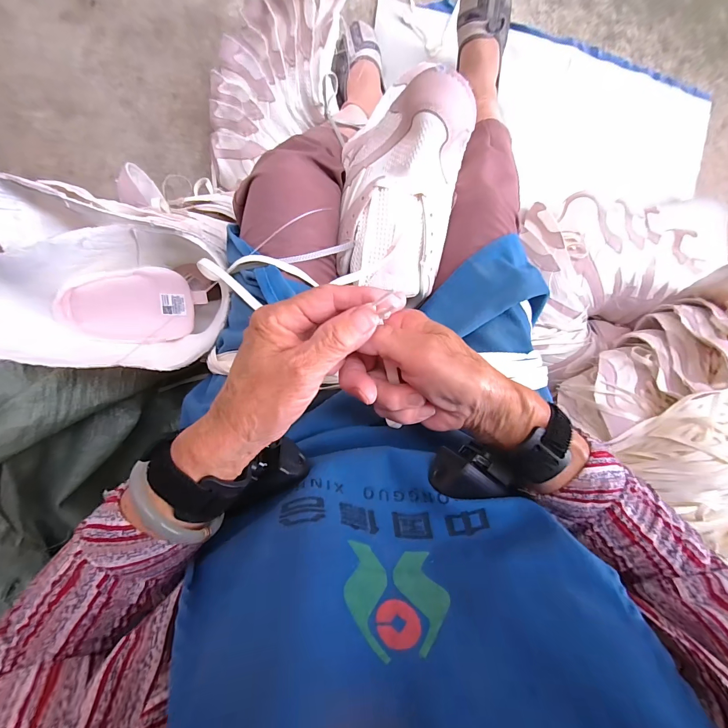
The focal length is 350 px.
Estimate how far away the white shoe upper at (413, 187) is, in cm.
34.2
